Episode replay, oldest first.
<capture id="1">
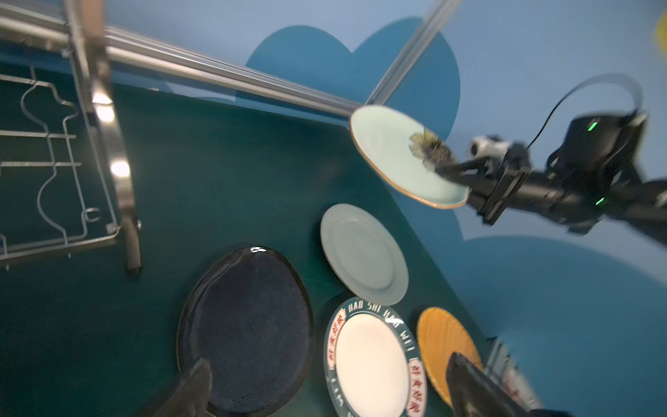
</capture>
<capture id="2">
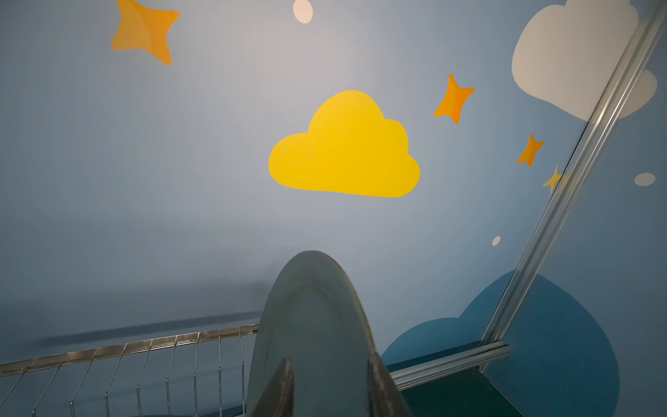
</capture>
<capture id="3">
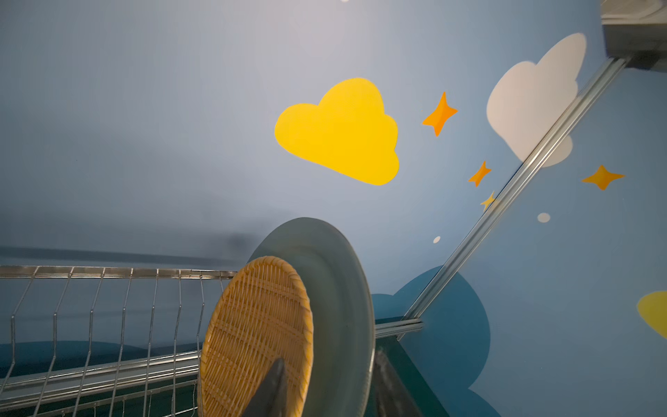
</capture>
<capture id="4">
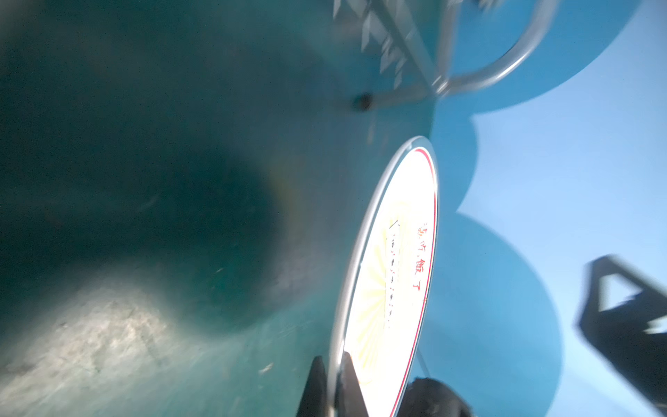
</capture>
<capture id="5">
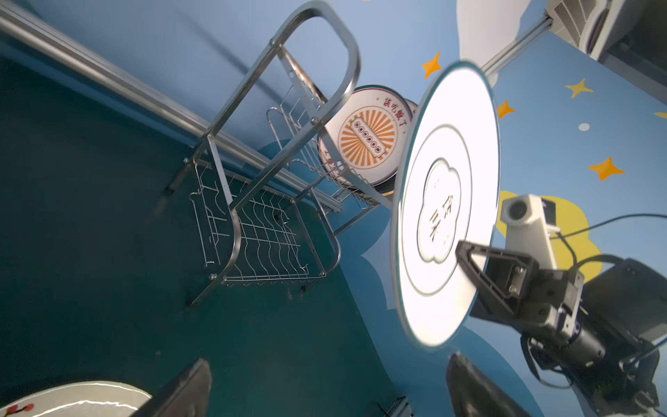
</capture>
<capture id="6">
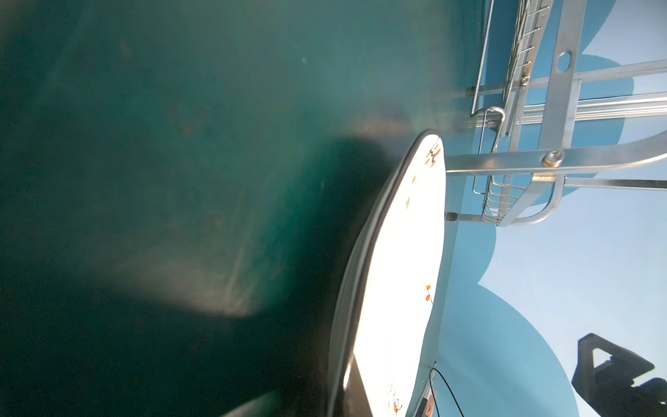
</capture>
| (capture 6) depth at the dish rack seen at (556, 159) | 166 millimetres |
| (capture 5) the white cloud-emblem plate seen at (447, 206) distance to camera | 200 millimetres |
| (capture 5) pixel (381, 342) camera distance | 803 millimetres |
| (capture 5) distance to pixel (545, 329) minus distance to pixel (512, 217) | -73 millimetres |
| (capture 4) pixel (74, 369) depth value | 94 millimetres |
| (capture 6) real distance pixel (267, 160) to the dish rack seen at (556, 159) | 208 millimetres |
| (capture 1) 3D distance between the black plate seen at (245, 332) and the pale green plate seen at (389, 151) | 301 millimetres |
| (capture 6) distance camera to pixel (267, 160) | 60 millimetres |
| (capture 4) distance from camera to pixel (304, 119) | 182 millimetres |
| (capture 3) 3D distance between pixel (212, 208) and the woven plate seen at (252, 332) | 198 millimetres |
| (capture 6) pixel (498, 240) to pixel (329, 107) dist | 753 millimetres |
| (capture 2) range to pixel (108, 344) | 318 millimetres |
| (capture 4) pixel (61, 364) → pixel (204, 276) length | 60 millimetres |
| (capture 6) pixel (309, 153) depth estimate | 73 millimetres |
